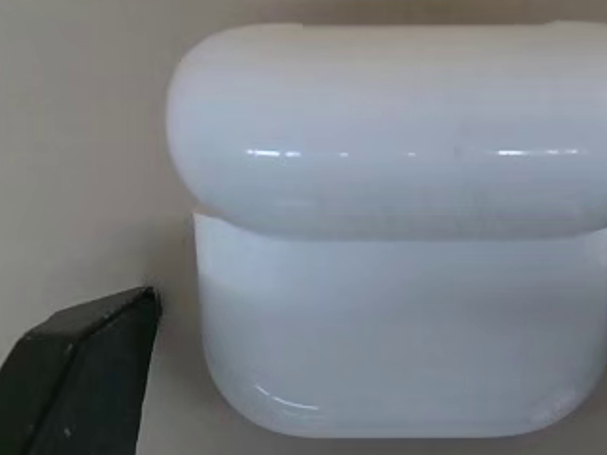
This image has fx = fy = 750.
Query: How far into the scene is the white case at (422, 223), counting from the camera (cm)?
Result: The camera is 7.4cm from the white case at (422, 223).
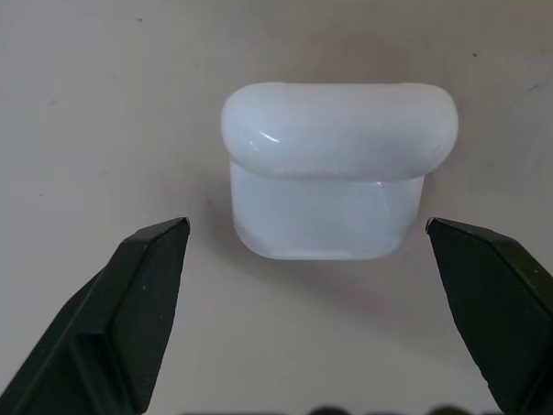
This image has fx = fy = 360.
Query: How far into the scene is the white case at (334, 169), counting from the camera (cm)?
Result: The camera is 7.7cm from the white case at (334, 169).
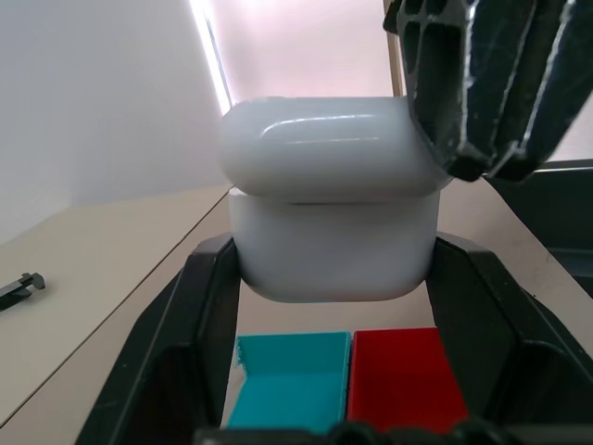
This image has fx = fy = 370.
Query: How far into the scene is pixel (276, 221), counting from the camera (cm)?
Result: The camera is 8.2cm from pixel (276, 221).
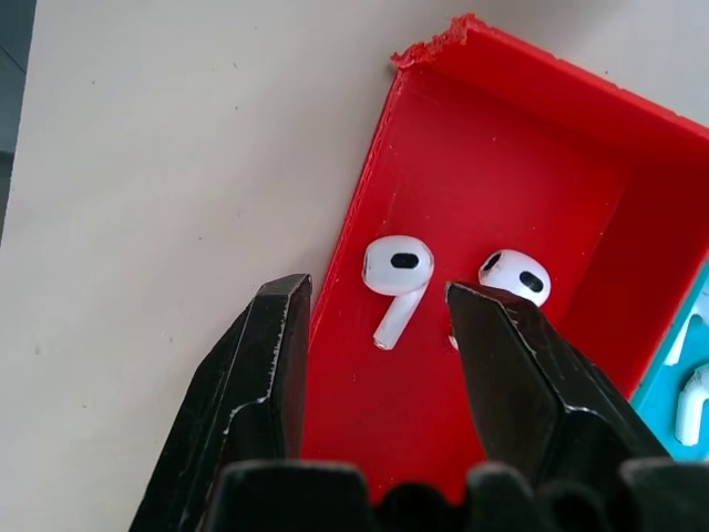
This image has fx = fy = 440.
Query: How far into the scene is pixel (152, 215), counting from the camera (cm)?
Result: The camera is 11.4cm from pixel (152, 215).
